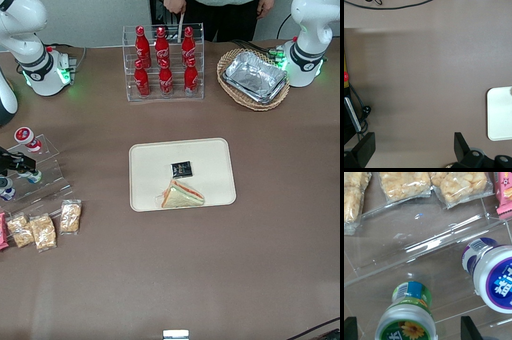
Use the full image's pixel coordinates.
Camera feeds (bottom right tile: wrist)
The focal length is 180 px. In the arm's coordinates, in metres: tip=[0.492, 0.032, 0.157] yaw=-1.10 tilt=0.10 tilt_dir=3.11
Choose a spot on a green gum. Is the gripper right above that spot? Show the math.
Green gum: pixel (406, 334)
Going straight down, the gripper lands at: (410, 318)
Gap right in the image ≈ -0.004 m
Gap up in the image ≈ -0.012 m
Image right, in the arm's axes = (cos(yaw), sin(yaw)) = (cos(-1.10), sin(-1.10)) = (0.454, -0.891)
Image up, in the arm's axes = (-sin(yaw), cos(yaw)) = (0.891, 0.454)
Move = gap right × image right + gap up × image up = -0.004 × (0.454, -0.891) + (-0.012) × (0.891, 0.454) = (-0.013, -0.002) m
New position = tip + move = (0.492, 0.032) + (-0.013, -0.002) = (0.479, 0.030) m
Length of the move = √((-0.013)² + (-0.002)²) = 0.013 m
Lined up (within 0.02 m)? 0.013 < 0.02, so yes
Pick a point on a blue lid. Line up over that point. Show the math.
Blue lid: pixel (510, 279)
Going straight down, the gripper lands at: (410, 318)
Gap right in the image ≈ 0.081 m
Gap up in the image ≈ 0.037 m
Image right, in the arm's axes = (cos(yaw), sin(yaw)) = (cos(-1.10), sin(-1.10)) = (0.454, -0.891)
Image up, in the arm's axes = (-sin(yaw), cos(yaw)) = (0.891, 0.454)
Move = gap right × image right + gap up × image up = 0.081 × (0.454, -0.891) + 0.037 × (0.891, 0.454) = (0.070, -0.055) m
New position = tip + move = (0.492, 0.032) + (0.070, -0.055) = (0.562, -0.023) m
Length of the move = √(0.070² + (-0.055)²) = 0.089 m
Already lined up (within 0.02 m)? 0.089 ≥ 0.02, so no
